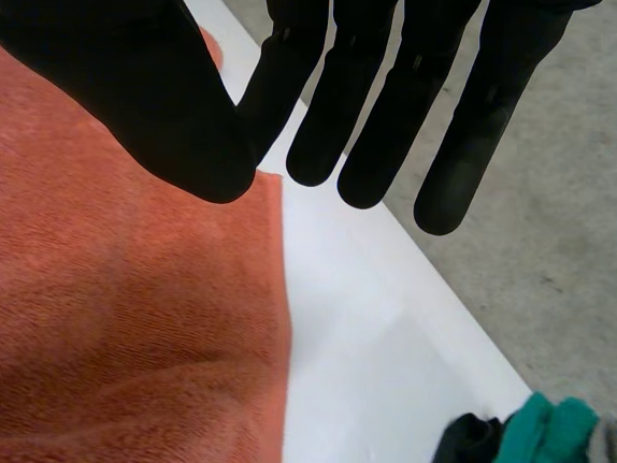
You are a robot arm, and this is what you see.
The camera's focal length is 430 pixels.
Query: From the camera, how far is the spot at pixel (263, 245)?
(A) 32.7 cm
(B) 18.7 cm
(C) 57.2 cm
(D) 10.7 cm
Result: (A) 32.7 cm
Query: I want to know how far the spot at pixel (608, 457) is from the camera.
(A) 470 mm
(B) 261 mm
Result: (B) 261 mm
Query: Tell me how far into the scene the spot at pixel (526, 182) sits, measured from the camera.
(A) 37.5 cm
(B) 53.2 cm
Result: (B) 53.2 cm
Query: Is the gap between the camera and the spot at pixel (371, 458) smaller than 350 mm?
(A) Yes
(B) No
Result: (A) Yes
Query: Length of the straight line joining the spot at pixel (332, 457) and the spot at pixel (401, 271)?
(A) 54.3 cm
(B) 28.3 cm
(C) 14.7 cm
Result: (B) 28.3 cm
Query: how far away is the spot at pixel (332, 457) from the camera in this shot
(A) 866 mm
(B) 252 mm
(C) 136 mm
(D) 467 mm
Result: (B) 252 mm
